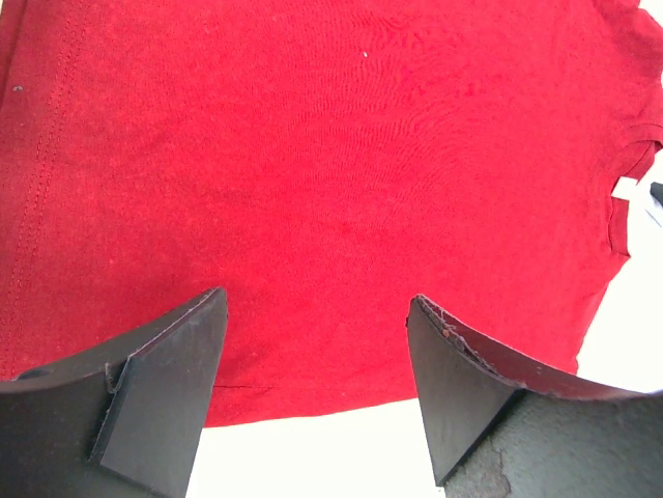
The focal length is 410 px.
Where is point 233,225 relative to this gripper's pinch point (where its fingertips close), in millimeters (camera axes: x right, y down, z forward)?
(-54, -34, 102)

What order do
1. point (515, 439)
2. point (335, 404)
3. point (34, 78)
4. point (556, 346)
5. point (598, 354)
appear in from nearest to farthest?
point (515, 439) < point (34, 78) < point (335, 404) < point (556, 346) < point (598, 354)

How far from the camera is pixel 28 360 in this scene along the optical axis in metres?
0.20

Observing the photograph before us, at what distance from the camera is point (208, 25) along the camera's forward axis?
23.3cm

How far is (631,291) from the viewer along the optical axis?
1.884ft

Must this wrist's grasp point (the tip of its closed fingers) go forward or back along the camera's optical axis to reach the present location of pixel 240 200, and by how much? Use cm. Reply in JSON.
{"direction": "forward", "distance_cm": 10.4}

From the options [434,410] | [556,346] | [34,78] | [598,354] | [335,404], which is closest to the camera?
[434,410]

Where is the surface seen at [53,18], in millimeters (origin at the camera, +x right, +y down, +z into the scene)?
(-133, -113, 193)

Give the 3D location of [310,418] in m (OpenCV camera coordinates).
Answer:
(-0.014, 0.122, 0.301)

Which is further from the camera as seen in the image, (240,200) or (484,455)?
(240,200)

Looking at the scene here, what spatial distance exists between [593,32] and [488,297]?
1.069ft

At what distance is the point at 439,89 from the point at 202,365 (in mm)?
301

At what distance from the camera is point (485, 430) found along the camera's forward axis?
0.07 m

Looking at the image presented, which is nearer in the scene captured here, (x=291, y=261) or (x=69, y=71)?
(x=69, y=71)

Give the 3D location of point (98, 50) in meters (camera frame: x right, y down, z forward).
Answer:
(-0.118, -0.104, 0.205)

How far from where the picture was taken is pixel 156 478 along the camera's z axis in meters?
0.09

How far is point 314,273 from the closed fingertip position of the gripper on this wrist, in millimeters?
138

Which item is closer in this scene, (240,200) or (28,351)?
(28,351)

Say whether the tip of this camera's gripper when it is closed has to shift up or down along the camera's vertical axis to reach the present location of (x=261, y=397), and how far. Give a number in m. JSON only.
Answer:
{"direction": "down", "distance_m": 0.080}

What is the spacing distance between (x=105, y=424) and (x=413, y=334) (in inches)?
3.67

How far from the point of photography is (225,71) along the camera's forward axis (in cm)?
24.1

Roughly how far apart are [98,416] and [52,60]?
0.20 meters

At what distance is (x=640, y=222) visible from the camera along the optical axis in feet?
1.86

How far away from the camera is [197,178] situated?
237 mm

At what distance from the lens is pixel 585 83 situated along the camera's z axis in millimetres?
452

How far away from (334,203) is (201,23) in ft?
0.45
